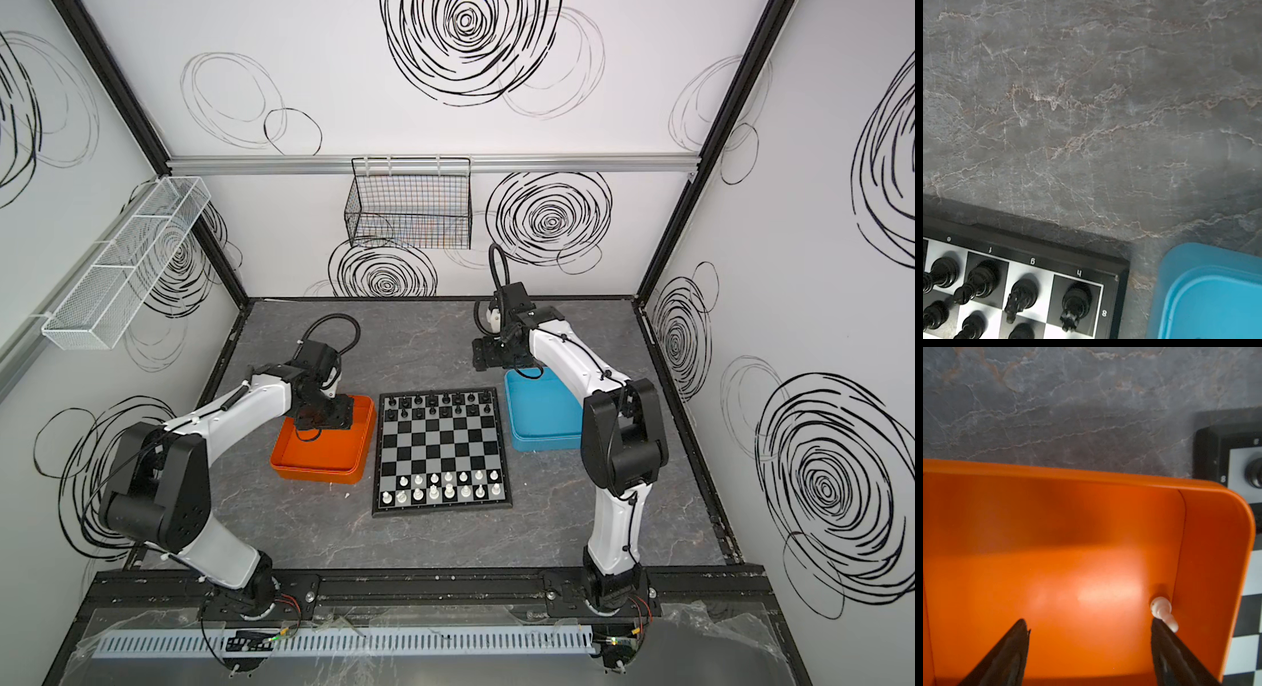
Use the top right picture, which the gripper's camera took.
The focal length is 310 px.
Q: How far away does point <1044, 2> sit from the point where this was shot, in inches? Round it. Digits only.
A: 8
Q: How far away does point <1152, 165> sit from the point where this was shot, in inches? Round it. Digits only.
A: 8
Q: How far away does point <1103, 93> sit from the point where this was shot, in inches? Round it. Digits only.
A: 8
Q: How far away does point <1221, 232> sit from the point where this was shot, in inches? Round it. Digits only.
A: 8
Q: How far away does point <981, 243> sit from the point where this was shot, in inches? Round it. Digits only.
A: 8
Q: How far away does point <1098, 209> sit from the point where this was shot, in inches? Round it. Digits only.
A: 8
